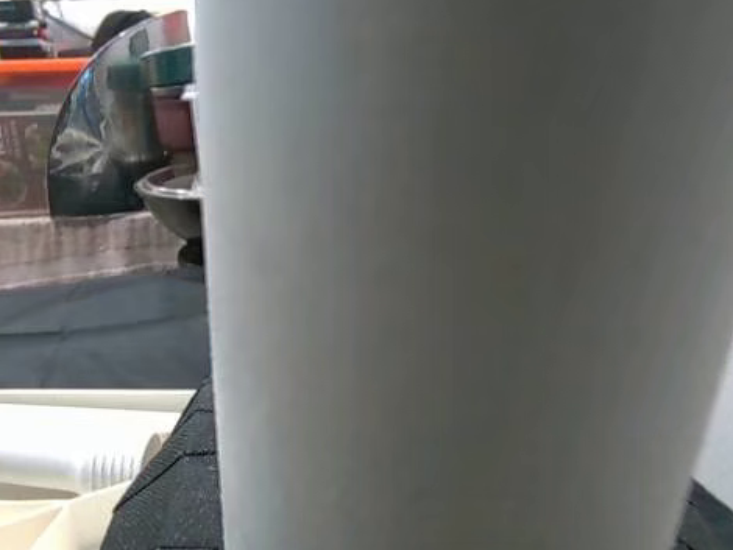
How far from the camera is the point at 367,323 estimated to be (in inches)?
1.91

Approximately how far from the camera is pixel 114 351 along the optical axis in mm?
581

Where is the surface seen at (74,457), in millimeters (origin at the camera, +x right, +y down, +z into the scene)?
(-167, 104, 348)

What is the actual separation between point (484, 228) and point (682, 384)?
22 millimetres

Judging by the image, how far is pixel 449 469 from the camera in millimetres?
52

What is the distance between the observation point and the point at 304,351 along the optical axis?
5.1cm

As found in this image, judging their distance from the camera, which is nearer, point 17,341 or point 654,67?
point 654,67

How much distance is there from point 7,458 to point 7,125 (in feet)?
2.892

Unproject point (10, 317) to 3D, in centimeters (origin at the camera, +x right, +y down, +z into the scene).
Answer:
(-38.7, 4.5, 66.1)

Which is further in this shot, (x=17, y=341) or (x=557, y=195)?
(x=17, y=341)

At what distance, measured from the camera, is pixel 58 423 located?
15.33 inches

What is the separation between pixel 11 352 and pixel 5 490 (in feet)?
0.877

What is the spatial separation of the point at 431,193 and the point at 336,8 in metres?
0.014

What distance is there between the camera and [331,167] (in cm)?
4.5

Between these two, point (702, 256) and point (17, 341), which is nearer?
point (702, 256)

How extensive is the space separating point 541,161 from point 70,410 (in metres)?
0.436

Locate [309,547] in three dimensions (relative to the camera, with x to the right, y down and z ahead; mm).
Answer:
(-5, 25, 57)

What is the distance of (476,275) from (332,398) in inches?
0.60

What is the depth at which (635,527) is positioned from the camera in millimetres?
58

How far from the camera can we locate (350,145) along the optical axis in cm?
4.4

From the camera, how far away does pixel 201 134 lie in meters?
0.052
